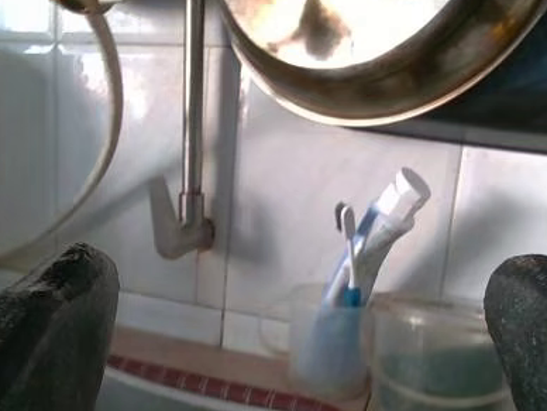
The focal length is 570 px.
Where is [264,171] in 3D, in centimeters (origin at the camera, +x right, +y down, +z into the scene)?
(-0.9, -2.9, 49.9)

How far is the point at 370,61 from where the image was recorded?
0.388 m

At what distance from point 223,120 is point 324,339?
0.684ft

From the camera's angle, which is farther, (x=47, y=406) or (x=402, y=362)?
(x=402, y=362)

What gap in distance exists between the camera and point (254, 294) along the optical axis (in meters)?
0.514

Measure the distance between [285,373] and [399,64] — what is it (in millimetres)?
267

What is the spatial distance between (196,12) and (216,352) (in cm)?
29.4

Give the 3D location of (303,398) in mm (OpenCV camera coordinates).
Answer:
(24, 152, 438)

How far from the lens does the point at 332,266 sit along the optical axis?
49.0 centimetres

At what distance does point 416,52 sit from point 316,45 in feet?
0.230

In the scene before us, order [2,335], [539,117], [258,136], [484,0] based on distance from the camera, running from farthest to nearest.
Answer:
[258,136] → [539,117] → [484,0] → [2,335]

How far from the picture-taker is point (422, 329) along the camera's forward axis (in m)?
0.366

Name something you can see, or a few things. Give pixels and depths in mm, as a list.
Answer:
- toothbrush cup (337, 329): 428 mm

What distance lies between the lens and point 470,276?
17.96 inches

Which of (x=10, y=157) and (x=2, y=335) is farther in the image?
(x=10, y=157)

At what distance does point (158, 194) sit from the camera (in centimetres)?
45.4

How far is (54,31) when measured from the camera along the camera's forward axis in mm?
549

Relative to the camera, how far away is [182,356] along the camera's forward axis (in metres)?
0.502
